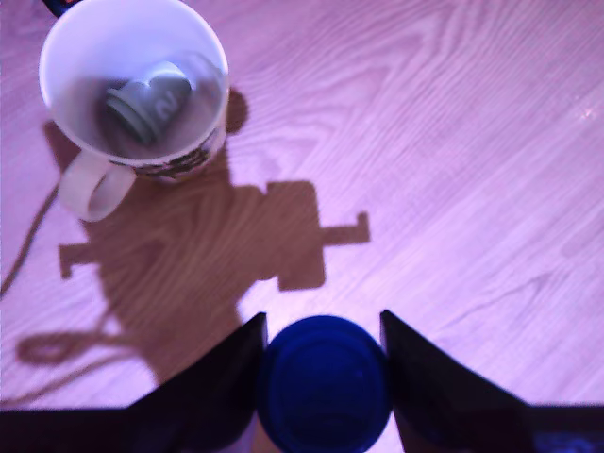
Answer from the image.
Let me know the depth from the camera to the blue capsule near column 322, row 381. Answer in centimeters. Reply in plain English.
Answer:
From where the picture was taken, the blue capsule near column 322, row 381 is about 9.9 centimeters away.
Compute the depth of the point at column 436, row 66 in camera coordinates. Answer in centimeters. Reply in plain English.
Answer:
The point at column 436, row 66 sits 30.0 centimeters from the camera.
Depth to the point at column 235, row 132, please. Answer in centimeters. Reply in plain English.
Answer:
Along the camera's viewing axis, the point at column 235, row 132 is 27.7 centimeters out.
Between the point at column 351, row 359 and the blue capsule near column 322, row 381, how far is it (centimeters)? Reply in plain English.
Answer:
The straight-line distance between the blue capsule near column 322, row 381 and the point at column 351, row 359 is 0.9 centimeters.
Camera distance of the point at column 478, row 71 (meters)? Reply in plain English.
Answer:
The point at column 478, row 71 has a depth from the camera of 0.305 meters.
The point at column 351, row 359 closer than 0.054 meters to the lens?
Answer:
No.
